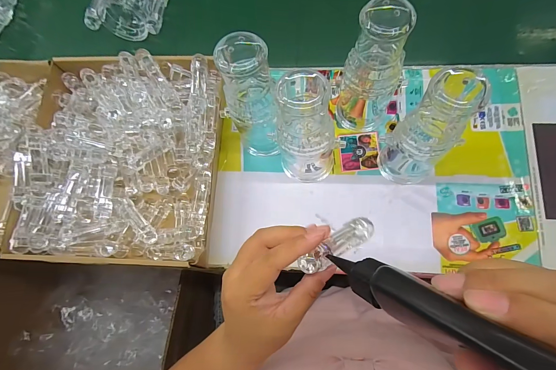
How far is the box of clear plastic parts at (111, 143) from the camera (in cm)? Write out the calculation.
Edge pixels: (13, 156), (215, 156)
Actual size ≈ 30.0 cm
Apparent size = 215 − 13 = 202 px
Focal length ≈ 280 px
Distance = focal length × actual size ÷ apparent size = 280 × 30.0 ÷ 202 = 41.6 cm
